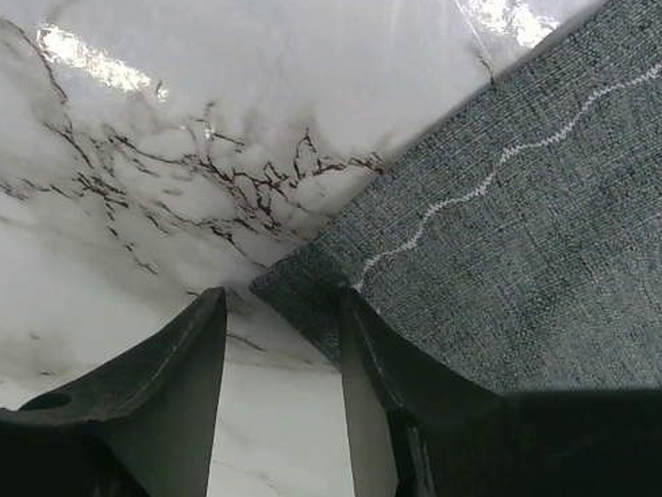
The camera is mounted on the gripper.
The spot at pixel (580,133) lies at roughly 133 mm from the camera.
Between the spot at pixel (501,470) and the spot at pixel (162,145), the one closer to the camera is the spot at pixel (501,470).
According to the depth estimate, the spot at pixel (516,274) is 151 mm from the camera.
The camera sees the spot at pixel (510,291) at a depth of 153 mm.
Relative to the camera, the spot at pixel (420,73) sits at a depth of 125 mm.
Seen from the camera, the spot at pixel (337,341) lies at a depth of 160 mm.
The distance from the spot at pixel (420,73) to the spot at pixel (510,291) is 67 mm.
